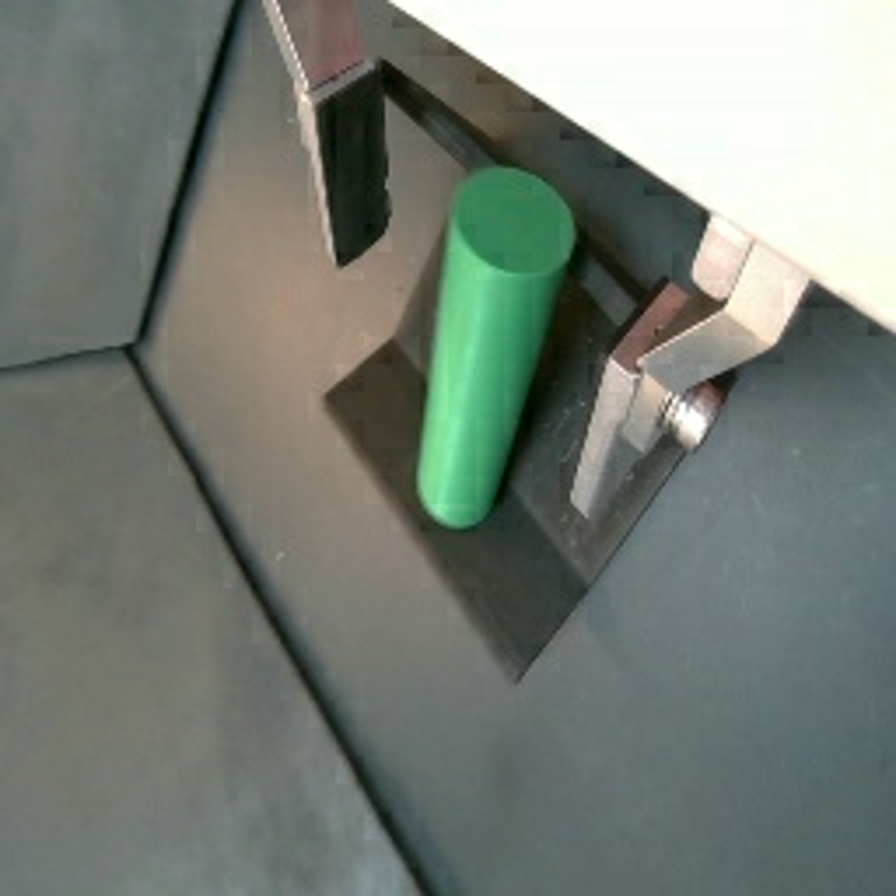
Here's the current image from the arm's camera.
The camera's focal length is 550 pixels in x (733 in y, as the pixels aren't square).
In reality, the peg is 0.030 m wide.
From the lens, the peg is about 0.149 m away.
